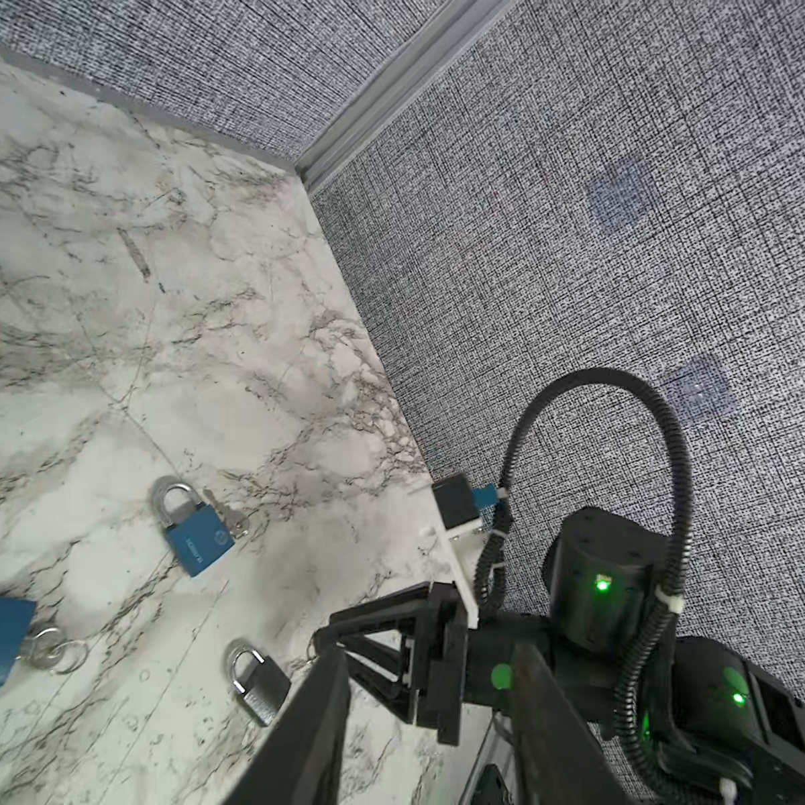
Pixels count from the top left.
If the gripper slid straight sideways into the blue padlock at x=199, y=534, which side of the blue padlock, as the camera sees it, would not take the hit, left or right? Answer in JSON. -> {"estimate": "left"}
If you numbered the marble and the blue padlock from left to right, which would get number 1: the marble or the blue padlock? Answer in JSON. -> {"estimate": "the marble"}
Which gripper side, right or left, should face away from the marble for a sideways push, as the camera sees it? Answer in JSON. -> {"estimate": "right"}
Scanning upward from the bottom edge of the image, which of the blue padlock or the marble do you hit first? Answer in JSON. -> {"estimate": "the blue padlock"}
